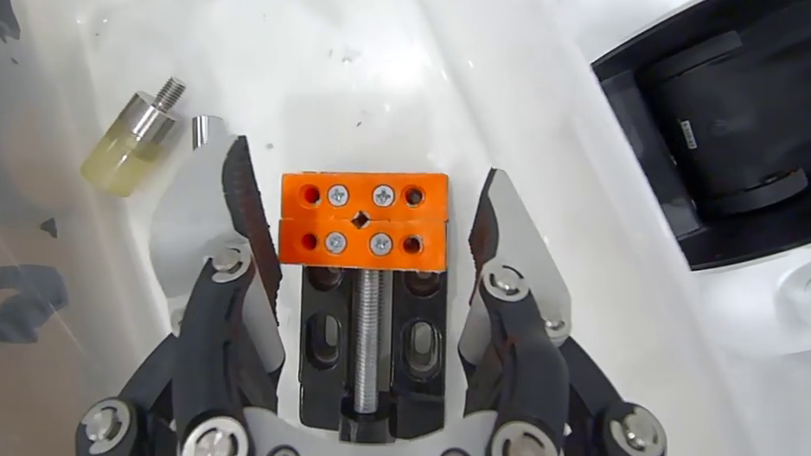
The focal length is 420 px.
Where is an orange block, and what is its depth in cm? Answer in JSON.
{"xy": [329, 212], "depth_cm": 13.3}
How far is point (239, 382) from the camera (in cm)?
7.3
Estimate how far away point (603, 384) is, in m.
0.078
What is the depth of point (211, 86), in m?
0.202
